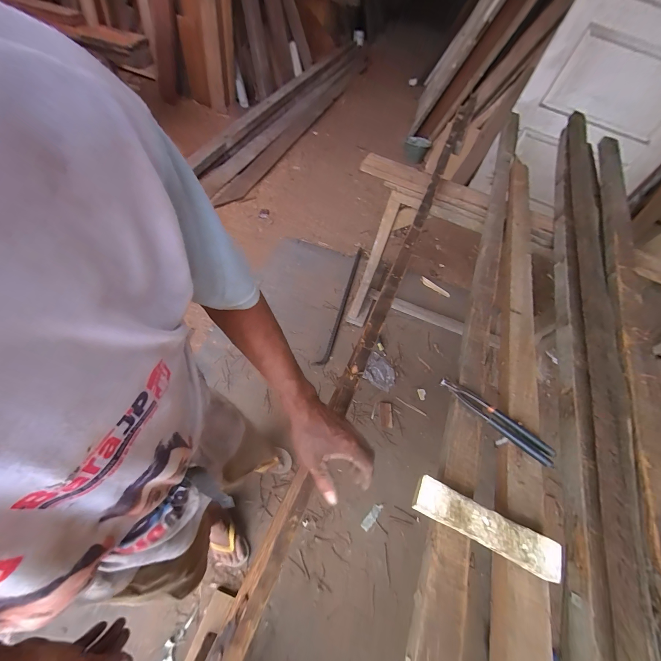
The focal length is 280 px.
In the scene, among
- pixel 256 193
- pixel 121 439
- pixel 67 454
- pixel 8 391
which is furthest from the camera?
pixel 256 193

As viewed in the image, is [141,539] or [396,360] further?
[396,360]

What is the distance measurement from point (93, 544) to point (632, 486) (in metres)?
0.676

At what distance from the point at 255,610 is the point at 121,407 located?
32.5 centimetres

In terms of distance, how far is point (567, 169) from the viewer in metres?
0.983

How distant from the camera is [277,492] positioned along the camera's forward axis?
111.8 cm

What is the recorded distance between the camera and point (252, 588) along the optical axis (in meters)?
0.358

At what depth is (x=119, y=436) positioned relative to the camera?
7.97 inches

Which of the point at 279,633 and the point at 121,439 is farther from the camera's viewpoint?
the point at 279,633

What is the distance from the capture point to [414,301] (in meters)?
1.665

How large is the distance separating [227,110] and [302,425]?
271.6 cm

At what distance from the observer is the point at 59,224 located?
0.472ft

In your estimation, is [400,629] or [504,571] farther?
[400,629]

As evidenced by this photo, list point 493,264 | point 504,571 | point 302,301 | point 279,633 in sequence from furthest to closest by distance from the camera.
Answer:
point 302,301, point 279,633, point 493,264, point 504,571

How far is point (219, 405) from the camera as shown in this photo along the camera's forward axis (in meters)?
0.498

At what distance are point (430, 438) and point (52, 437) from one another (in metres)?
1.313

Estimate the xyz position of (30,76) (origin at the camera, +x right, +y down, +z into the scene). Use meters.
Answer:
(-0.133, -0.113, 0.126)

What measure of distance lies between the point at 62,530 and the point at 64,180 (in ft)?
0.788

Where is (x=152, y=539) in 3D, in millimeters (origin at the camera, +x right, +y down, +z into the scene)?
(-220, 259, 352)

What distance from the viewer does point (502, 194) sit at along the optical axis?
100.4 centimetres

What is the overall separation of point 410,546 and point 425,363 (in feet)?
2.519

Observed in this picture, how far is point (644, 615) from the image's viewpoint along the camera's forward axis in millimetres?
350

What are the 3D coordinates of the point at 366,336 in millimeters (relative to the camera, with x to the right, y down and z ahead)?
(74, 12, 587)
